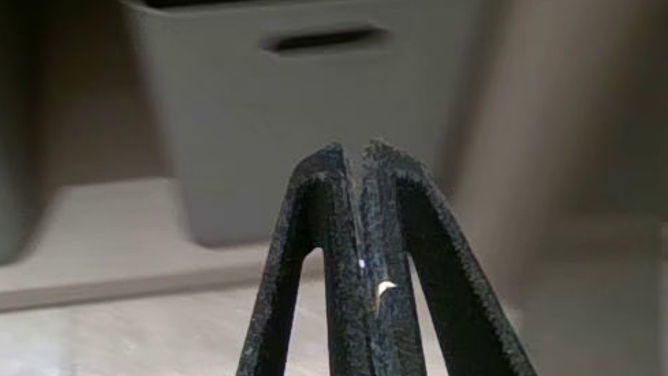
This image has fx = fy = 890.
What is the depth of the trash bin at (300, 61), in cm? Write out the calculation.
Actual size ≈ 22.5 cm
Edges: (144, 75), (474, 46)
Size in pixels = √((474 - 144)² + (75 - 46)²) = 331 px
Distance from the camera = focal length × actual size / size in pixels = 890 × 22.5 / 331 = 60.5 cm
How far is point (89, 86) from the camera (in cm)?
88.1
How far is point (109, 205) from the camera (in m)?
0.81
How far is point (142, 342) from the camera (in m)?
0.78
